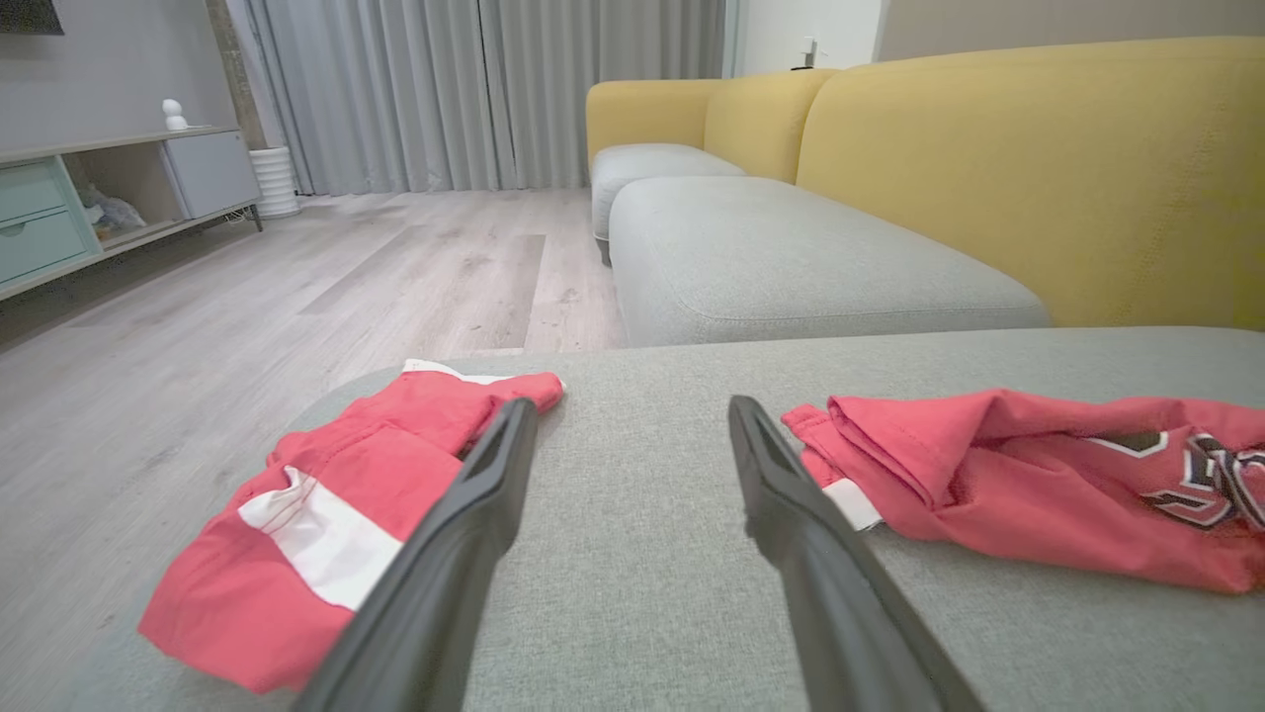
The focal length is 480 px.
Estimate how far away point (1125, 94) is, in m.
0.604
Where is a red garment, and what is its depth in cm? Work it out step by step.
Position in the image: (990, 471)
Edges: (1020, 558), (1029, 394)
Span in pixels = √((1029 − 1020)² + (558 − 394)²) = 164 px
Actual span ≈ 7.7 cm
Depth = focal length × actual span ÷ span in pixels = 480 × 7.7 ÷ 164 = 22.5 cm
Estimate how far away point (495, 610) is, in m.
0.216
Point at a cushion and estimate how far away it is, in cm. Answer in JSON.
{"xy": [753, 263], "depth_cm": 71.9}
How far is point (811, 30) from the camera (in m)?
2.038
